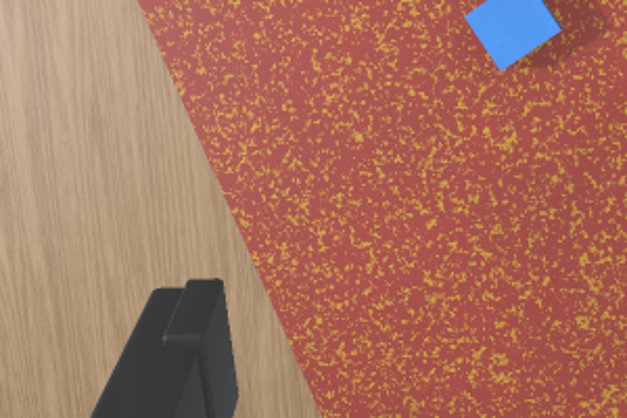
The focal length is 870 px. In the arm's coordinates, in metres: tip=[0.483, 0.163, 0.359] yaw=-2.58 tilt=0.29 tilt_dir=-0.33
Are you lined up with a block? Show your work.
Block: pixel (513, 21)
Going straight down, the gripper lands at: (550, 102)
Error right in the picture ≈ -0.015 m
Error up in the picture ≈ 0.035 m
Picture right, in the arm's axes = (cos(yaw), sin(yaw)) = (cos(-2.58), sin(-2.58)) = (-0.846, -0.533)
Picture up, in the arm's axes = (-sin(yaw), cos(yaw)) = (0.533, -0.846)
Move = error right * picture right + error up * picture up = -0.015 * (-0.846, -0.533) + 0.035 * (0.533, -0.846) = (0.031, -0.022) m
Goal = tip + move = (0.483, 0.163) + (0.031, -0.022) = (0.514, 0.141) m
Distance to move = sqrt(0.031^2 + (-0.022)^2) = 0.038 m
Lined up (within 0.02 m)? 0.038 >= 0.02, so no
